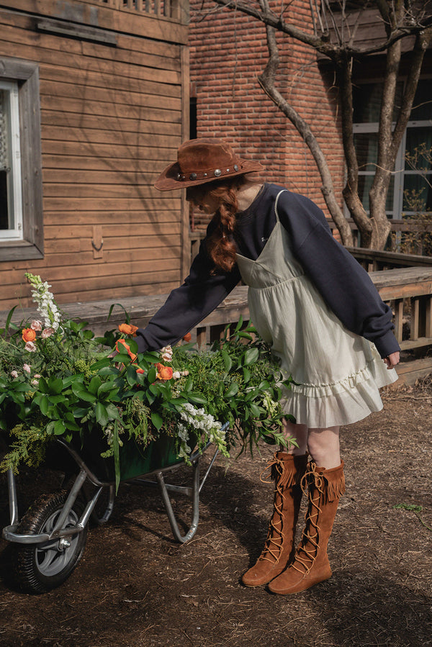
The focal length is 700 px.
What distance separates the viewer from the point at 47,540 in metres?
2.51

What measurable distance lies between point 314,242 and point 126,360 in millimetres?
783

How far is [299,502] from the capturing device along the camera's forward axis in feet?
9.50

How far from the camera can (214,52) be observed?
12289 millimetres

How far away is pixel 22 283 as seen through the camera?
6844mm

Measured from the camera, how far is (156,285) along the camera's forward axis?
8.20 metres

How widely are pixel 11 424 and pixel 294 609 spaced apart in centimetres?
128

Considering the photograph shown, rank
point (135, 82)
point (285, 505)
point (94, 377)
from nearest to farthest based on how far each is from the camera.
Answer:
point (94, 377) → point (285, 505) → point (135, 82)

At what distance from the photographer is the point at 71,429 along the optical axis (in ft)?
7.36

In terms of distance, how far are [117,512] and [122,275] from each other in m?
4.53

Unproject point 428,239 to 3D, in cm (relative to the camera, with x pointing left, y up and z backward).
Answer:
(-316, 125, -1041)

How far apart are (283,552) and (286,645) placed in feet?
1.53

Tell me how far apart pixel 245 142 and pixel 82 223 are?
18.3 ft

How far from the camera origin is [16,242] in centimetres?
683

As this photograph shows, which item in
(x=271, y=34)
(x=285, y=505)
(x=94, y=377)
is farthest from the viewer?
(x=271, y=34)

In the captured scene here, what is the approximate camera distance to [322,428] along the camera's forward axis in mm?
2666

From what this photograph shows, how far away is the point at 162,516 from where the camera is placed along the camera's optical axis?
3.56 meters

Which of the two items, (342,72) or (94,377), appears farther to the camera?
(342,72)

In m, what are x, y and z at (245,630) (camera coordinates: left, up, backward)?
(-0.11, -1.12, -2.54)

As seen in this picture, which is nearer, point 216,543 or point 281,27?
point 216,543

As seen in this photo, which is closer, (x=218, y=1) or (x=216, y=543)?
(x=216, y=543)

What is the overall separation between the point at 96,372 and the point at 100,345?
499mm

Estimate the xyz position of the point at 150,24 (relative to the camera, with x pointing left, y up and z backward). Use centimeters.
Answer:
(71, 324, -759)
